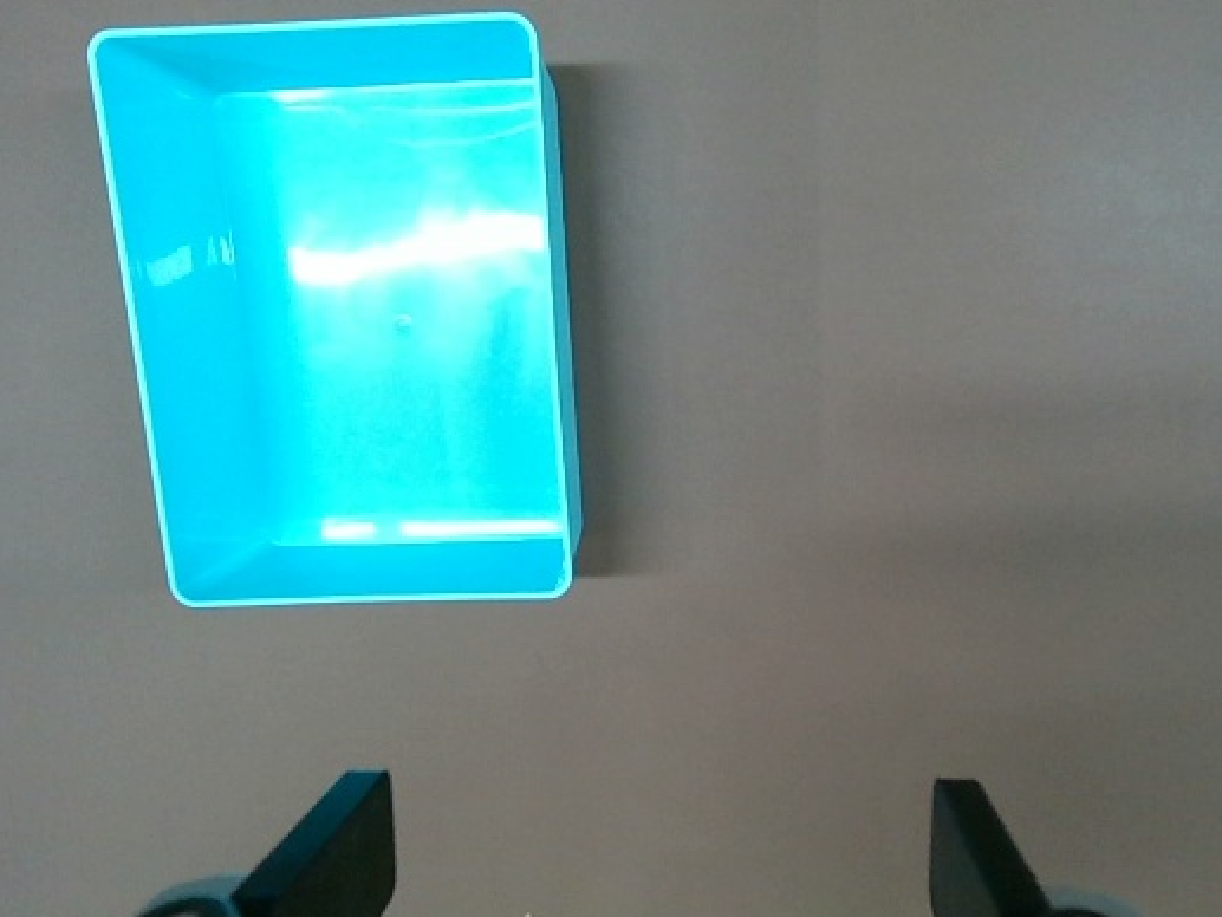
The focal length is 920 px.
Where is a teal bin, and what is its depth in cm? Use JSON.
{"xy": [339, 190], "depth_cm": 58.9}
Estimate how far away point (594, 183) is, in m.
0.586
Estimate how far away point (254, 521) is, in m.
0.621
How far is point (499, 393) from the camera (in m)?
0.614
